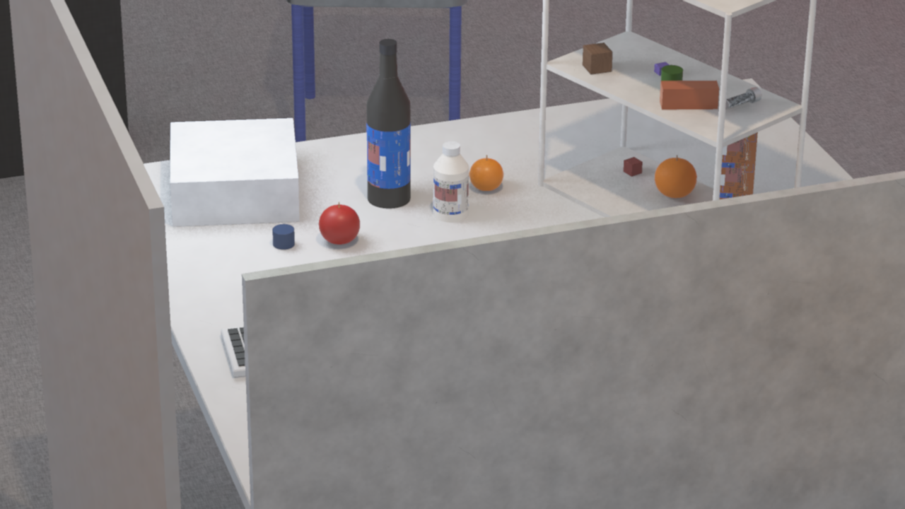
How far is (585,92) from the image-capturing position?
256.66 inches

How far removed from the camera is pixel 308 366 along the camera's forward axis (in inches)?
133.40

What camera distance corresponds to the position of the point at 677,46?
6.779 metres

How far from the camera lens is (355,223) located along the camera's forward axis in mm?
4189

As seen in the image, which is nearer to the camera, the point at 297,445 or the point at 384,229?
the point at 297,445

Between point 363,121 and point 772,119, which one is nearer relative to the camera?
point 772,119

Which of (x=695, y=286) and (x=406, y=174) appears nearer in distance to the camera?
(x=695, y=286)

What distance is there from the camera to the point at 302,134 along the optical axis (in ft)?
20.017

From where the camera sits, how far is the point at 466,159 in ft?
14.743

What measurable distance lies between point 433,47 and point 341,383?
3427 mm

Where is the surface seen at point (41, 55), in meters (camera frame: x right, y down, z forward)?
(-0.657, -0.318, 3.964)

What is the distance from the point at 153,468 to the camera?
349.0 centimetres

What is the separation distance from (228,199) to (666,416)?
988mm

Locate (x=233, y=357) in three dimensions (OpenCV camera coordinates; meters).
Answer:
(-0.342, 0.161, 3.870)

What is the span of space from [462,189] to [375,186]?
16.0 centimetres

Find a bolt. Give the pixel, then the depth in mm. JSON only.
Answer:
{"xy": [744, 97], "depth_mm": 4139}

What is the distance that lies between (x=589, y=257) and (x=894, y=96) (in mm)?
3241

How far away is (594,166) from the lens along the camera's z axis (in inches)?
175.34
